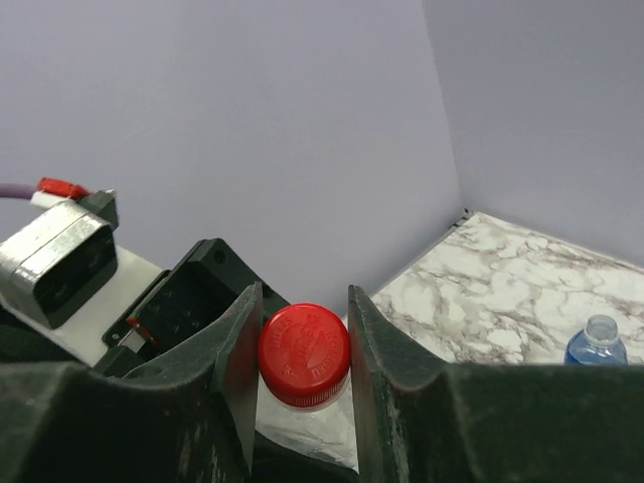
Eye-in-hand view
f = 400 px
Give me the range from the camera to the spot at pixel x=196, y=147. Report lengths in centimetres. 58.3 cm.
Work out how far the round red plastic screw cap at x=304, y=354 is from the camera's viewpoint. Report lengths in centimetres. 11.8 cm.
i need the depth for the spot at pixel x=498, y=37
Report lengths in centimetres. 64.3 cm.
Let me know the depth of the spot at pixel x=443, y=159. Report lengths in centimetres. 88.1 cm.
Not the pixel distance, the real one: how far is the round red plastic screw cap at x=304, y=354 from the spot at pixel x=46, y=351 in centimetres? 17.8 cm.
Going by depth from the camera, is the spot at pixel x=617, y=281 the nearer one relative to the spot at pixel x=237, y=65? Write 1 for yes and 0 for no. 0
